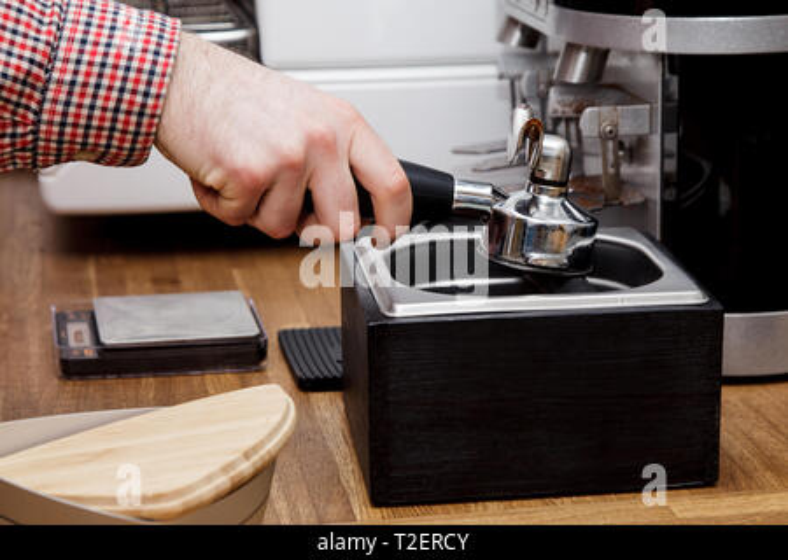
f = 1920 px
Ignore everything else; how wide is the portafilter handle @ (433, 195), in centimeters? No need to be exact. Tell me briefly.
Just about 3 cm.
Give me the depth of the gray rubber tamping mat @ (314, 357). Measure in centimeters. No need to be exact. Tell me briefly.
It's 135 cm away.
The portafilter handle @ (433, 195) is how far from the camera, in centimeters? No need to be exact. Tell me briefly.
The camera is 108 cm from the portafilter handle @ (433, 195).
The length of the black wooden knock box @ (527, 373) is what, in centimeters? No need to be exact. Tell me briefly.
Looks like 22 cm.
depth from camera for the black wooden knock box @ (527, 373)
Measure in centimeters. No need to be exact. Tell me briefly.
111 cm.
